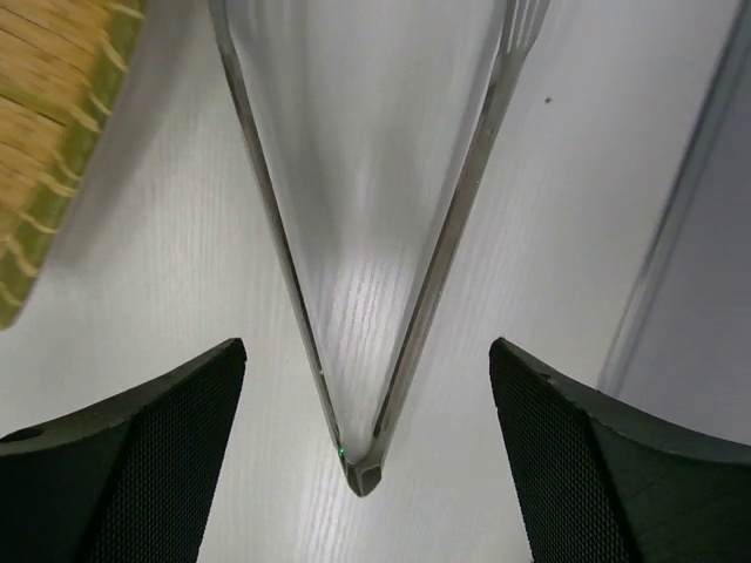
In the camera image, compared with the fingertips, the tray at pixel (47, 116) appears higher.
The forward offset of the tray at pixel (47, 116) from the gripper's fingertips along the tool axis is 0.072 m.
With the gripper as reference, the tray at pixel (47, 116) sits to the left.
